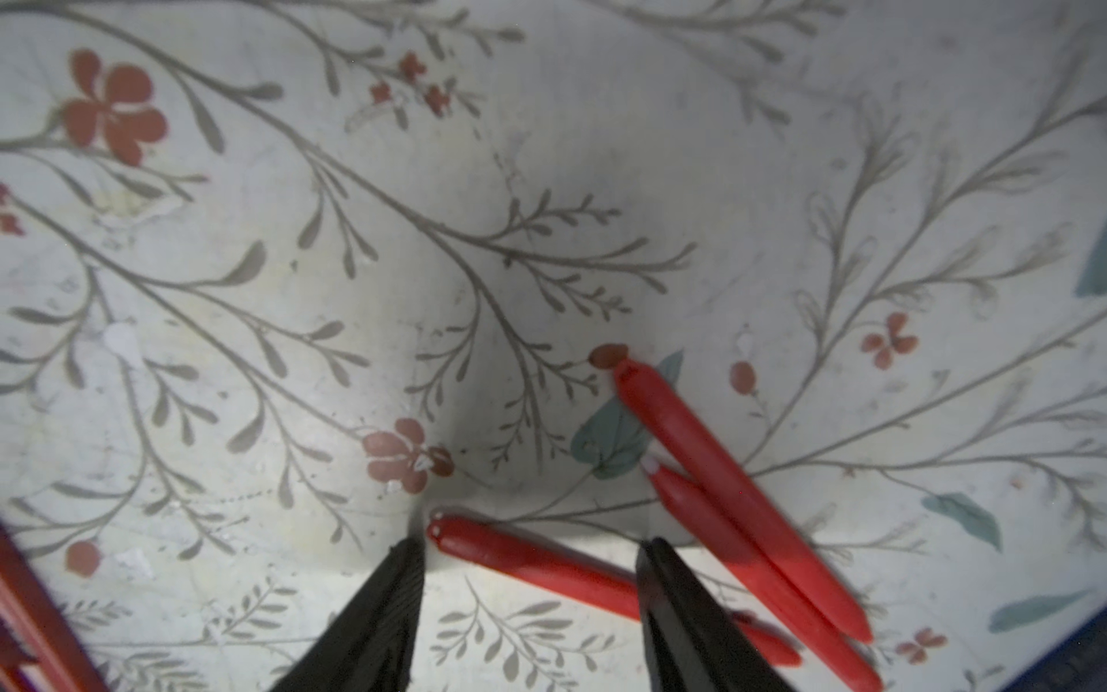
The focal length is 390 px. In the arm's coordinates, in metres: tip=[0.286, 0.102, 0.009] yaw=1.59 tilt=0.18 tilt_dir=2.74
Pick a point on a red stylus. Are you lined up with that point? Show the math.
Red stylus: pixel (647, 395)
Spot straight below the gripper: (539, 556)
Gap right in the picture ≈ 0.022 m
Gap up in the picture ≈ 0.042 m
Picture right, in the arm's axes = (cos(yaw), sin(yaw)) = (cos(1.59), sin(1.59)) = (-0.019, 1.000)
Picture up, in the arm's axes = (-sin(yaw), cos(yaw)) = (-1.000, -0.019)
Move = gap right × picture right + gap up × picture up = 0.022 × (-0.019, 1.000) + 0.042 × (-1.000, -0.019) = (-0.042, 0.021) m
Goal = tip + move = (0.286, 0.102) + (-0.042, 0.021) = (0.244, 0.123) m
Distance to move = √((-0.042)² + 0.021²) = 0.047 m
Lined up (within 0.02 m)? 0.047 ≥ 0.02, so no
